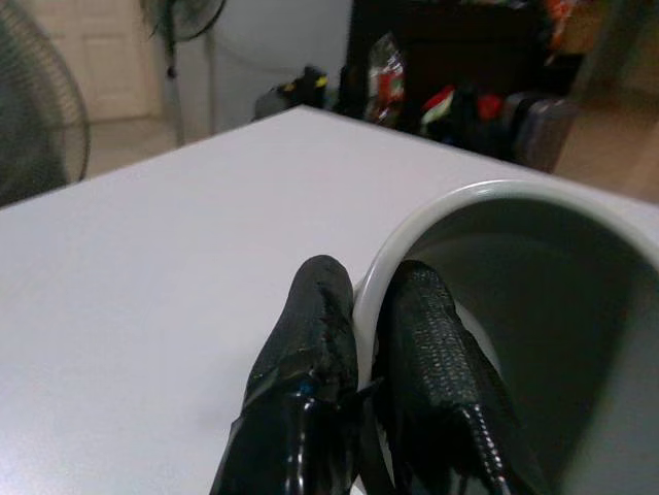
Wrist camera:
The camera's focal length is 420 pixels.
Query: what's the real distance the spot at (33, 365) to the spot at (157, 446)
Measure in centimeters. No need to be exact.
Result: 10 cm
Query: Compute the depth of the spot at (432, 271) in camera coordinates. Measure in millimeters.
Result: 78 mm
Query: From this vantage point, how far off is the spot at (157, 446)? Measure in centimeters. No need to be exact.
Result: 22 cm
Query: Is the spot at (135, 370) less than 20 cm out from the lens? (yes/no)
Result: no
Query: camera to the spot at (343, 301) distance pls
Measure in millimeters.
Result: 74 mm
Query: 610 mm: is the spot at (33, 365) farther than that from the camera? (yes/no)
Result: no
